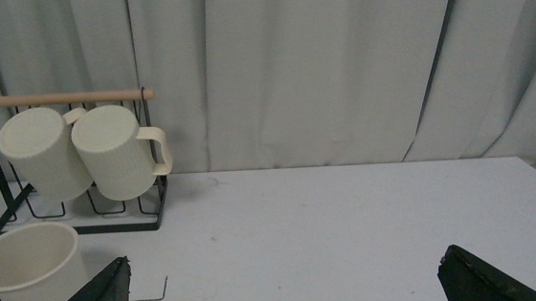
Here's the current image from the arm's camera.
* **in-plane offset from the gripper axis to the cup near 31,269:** left: 23.4 cm; down: 22.5 cm
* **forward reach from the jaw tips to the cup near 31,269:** 22.5 cm
